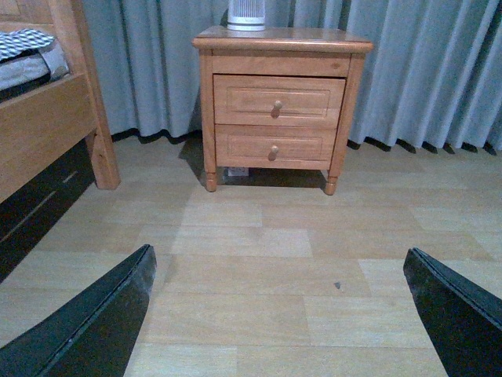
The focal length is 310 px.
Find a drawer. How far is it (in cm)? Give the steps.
Location: (246, 100)
Opposite edges: (214, 99), (340, 104)
Apparent size = sqrt((340 - 214)**2 + (104 - 99)**2) = 126 px
Real size ~ 36.0 cm
Distance from the camera = focal length * real size / apparent size = 310 * 36.0 / 126 = 88.6 cm
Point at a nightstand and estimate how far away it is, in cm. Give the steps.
Location: (279, 88)
Opposite edges: (201, 108), (352, 112)
Apparent size = sqrt((352 - 201)**2 + (112 - 108)**2) = 151 px
Real size ~ 43.2 cm
Distance from the camera = focal length * real size / apparent size = 310 * 43.2 / 151 = 88.7 cm
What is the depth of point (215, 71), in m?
0.845
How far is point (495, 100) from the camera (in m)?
1.208
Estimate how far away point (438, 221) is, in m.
0.972
